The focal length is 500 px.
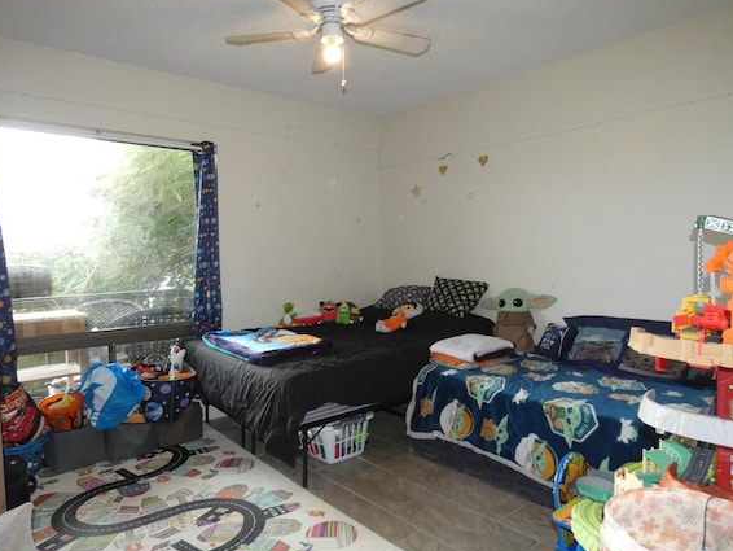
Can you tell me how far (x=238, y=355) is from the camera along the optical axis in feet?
9.87

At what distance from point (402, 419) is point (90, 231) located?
2568 mm

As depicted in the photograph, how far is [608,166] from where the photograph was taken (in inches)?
130

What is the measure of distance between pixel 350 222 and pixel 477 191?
1.24 m

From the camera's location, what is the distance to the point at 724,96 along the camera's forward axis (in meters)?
2.81

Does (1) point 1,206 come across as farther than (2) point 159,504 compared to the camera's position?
Yes

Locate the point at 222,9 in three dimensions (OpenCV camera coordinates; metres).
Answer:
(-0.75, -1.38, 2.60)

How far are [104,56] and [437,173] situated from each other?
2635 millimetres

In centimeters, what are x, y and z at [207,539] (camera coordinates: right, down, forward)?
(-70, 117, 219)

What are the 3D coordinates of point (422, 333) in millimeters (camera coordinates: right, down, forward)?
(400, 417, 3589)

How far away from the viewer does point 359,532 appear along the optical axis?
2.27 metres

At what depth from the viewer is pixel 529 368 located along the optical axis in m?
3.04

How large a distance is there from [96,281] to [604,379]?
326cm

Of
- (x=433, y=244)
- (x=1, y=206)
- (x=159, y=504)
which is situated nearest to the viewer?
(x=159, y=504)

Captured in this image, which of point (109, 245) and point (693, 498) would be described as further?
point (109, 245)

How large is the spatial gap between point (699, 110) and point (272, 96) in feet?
9.76

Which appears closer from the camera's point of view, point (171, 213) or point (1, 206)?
point (1, 206)

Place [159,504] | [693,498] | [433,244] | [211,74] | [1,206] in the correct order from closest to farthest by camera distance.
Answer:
1. [693,498]
2. [159,504]
3. [1,206]
4. [211,74]
5. [433,244]

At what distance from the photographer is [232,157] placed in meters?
3.90

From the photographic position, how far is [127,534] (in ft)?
7.29

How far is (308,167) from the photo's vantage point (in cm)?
438

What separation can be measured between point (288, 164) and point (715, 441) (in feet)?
12.0

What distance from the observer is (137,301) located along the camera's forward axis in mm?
3566
